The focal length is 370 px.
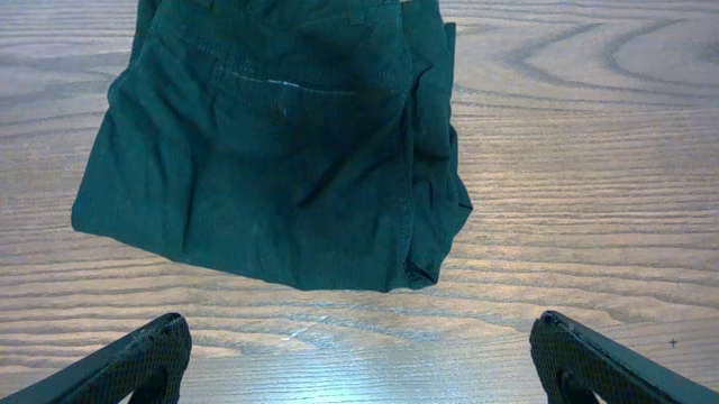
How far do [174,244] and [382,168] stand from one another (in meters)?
0.167

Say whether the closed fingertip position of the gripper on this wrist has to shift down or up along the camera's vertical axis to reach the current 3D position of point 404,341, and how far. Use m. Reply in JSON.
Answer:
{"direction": "down", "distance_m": 0.078}

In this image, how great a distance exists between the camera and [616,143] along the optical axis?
13.42 inches

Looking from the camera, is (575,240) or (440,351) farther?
(575,240)

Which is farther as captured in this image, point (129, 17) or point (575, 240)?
point (129, 17)

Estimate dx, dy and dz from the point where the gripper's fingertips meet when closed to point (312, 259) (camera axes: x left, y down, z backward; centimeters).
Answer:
(3.7, 1.0, -18.8)

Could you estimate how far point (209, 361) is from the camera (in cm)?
28.6

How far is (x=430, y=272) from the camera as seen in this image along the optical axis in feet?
0.920

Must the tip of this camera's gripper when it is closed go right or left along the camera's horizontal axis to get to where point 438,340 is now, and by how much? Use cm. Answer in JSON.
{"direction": "right", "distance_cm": 6.3}

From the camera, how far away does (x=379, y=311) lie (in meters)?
0.299

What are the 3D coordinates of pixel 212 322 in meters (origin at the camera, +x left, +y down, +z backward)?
(0.121, 0.097, -0.293)

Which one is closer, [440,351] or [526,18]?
[440,351]

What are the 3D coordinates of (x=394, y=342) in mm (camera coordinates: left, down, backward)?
(-26, 113, -293)

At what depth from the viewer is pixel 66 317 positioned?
0.956 feet

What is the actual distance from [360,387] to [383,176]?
16.6cm

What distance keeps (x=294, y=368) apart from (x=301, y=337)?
0.024m

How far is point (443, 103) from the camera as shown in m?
0.308

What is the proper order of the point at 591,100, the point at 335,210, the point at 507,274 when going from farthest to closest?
the point at 591,100 > the point at 507,274 > the point at 335,210

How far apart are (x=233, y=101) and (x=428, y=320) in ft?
0.798

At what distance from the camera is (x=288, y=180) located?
0.292m

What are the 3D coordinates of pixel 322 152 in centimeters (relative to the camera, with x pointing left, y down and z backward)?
(3.2, -4.1, -29.4)

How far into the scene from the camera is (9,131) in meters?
0.329

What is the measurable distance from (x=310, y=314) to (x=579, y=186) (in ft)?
0.864

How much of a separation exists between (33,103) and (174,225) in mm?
208

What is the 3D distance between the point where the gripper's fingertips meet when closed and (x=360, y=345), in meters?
0.213

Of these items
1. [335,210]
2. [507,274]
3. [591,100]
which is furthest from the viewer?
[591,100]

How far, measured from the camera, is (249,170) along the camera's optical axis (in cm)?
29.4
